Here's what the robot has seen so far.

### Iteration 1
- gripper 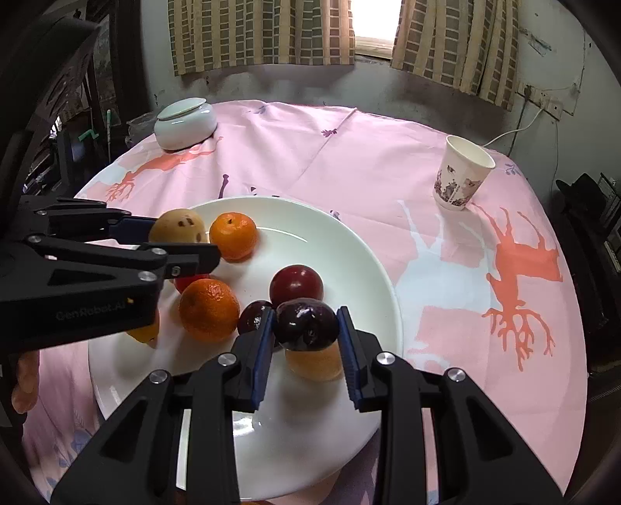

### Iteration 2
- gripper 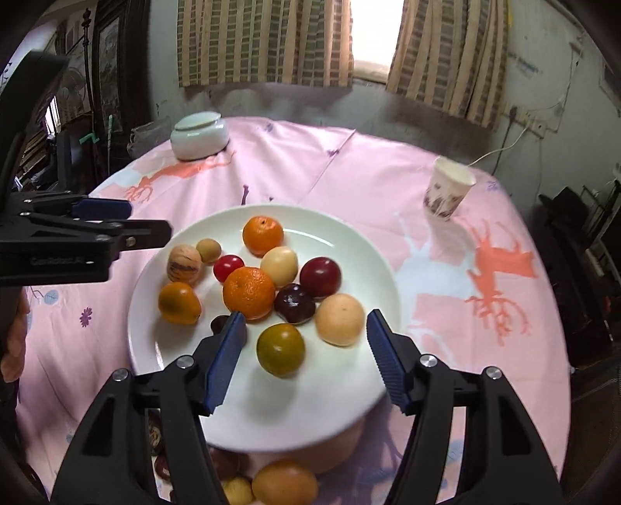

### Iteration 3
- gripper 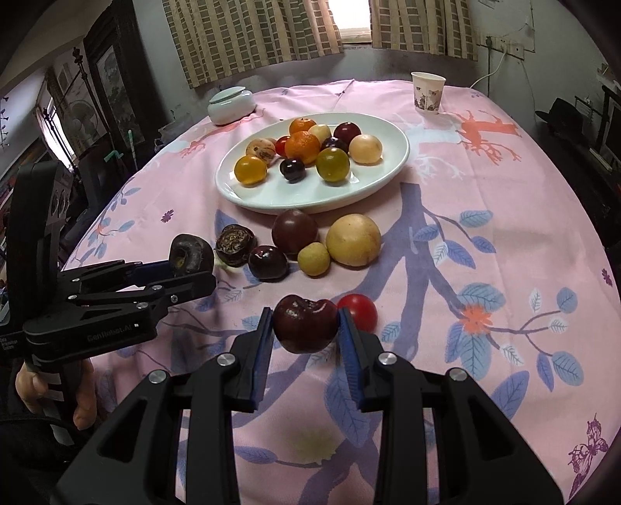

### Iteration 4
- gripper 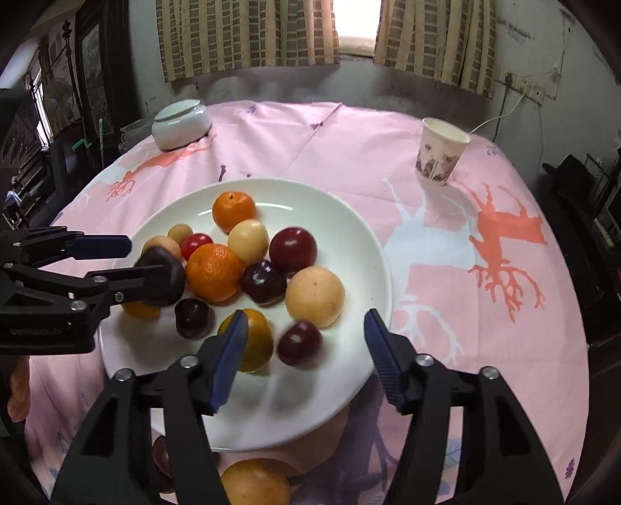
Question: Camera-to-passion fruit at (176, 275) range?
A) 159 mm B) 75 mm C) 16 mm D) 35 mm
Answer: A)

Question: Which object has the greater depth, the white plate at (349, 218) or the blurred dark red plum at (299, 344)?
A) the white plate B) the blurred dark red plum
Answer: A)

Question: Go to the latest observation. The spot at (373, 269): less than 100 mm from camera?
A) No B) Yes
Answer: A)

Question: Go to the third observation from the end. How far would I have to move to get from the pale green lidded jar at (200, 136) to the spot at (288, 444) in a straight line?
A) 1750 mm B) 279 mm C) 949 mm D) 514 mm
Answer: D)

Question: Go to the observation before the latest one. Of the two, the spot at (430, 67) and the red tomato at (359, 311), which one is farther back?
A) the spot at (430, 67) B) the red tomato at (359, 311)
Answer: A)

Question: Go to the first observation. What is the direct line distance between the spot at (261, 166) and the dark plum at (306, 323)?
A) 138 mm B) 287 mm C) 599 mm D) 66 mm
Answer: B)

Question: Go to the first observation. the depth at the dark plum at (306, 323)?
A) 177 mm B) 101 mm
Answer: B)

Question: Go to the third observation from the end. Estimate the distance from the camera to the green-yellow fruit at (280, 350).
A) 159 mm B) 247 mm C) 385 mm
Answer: A)

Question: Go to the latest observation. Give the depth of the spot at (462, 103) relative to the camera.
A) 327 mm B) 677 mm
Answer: B)

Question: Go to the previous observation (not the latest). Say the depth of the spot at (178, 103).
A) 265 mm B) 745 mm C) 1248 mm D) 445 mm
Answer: C)

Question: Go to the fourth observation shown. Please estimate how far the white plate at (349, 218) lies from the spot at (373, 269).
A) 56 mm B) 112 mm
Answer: A)

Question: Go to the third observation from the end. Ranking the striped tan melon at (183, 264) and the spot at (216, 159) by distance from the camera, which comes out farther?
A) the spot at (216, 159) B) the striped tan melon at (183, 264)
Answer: A)

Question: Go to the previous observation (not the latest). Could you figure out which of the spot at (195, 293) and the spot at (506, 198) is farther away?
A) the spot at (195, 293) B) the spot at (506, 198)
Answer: B)

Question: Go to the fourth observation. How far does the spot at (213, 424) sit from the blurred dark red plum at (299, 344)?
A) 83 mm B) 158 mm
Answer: A)

